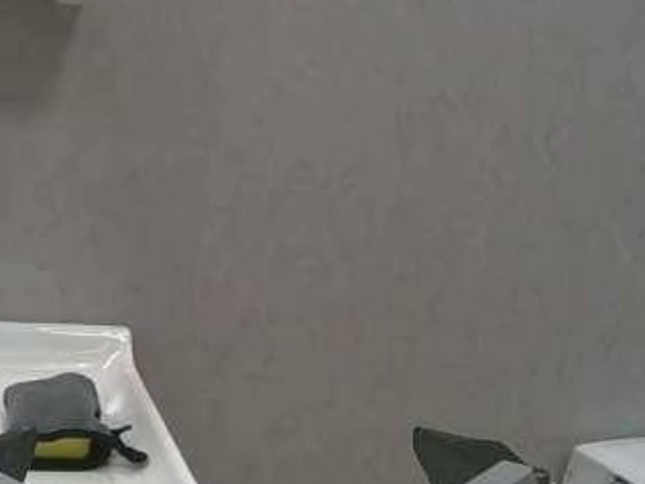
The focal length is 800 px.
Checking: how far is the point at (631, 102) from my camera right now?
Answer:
46.5 inches
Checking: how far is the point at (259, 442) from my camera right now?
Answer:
41.3 inches
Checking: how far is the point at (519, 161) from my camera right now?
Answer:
44.3 inches
